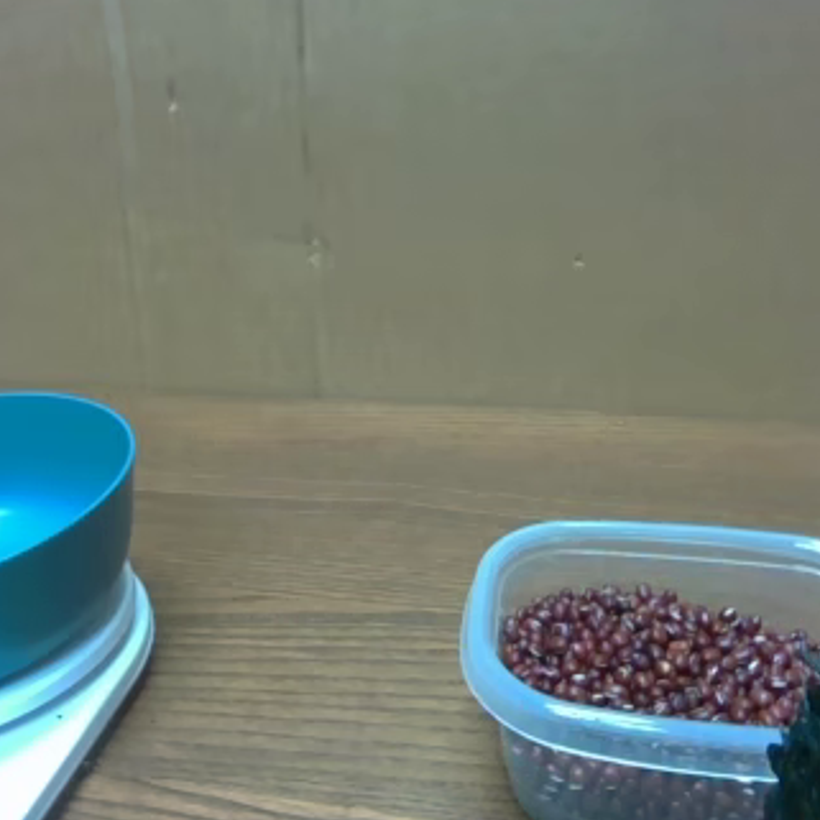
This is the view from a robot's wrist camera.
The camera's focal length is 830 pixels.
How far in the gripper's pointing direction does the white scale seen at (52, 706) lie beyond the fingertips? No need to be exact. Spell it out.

seventeen centimetres

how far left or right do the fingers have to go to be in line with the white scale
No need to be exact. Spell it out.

thirteen centimetres left

